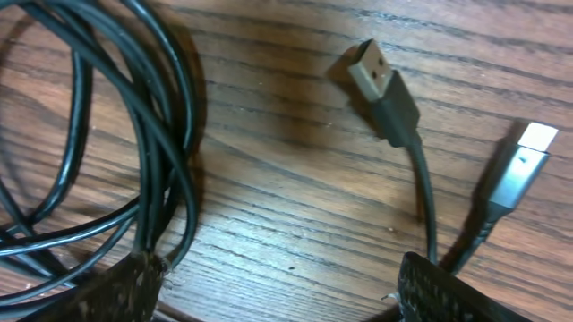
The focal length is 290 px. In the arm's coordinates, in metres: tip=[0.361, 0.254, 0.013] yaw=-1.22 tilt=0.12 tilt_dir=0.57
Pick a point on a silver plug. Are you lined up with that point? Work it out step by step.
Silver plug: at (525, 165)
Going straight down, the gripper lands at: (285, 235)
Gap right in the image ≈ 0.078 m
Gap up in the image ≈ 0.031 m
Image right, in the arm's axes = (cos(yaw), sin(yaw)) = (cos(-1.22), sin(-1.22)) = (0.344, -0.939)
Image up, in the arm's axes = (-sin(yaw), cos(yaw)) = (0.939, 0.344)
Move = gap right × image right + gap up × image up = 0.078 × (0.344, -0.939) + 0.031 × (0.939, 0.344) = (0.056, -0.063) m
Target = tip + move = (0.361, 0.254) + (0.056, -0.063) = (0.417, 0.191) m
Length of the move = √(0.056² + (-0.063)²) = 0.084 m
Lined up (within 0.02 m)? 0.084 ≥ 0.02, so no
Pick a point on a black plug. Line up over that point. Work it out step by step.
Black plug: at (380, 85)
Going straight down, the gripper lands at: (285, 235)
Gap right in the image ≈ 0.027 m
Gap up in the image ≈ 0.057 m
Image right, in the arm's axes = (cos(yaw), sin(yaw)) = (cos(-1.22), sin(-1.22)) = (0.344, -0.939)
Image up, in the arm's axes = (-sin(yaw), cos(yaw)) = (0.939, 0.344)
Move = gap right × image right + gap up × image up = 0.027 × (0.344, -0.939) + 0.057 × (0.939, 0.344) = (0.063, -0.006) m
Target = tip + move = (0.361, 0.254) + (0.063, -0.006) = (0.424, 0.248) m
Length of the move = √(0.063² + (-0.006)²) = 0.063 m
Lined up to begin with (within 0.02 m)? 0.063 ≥ 0.02, so no
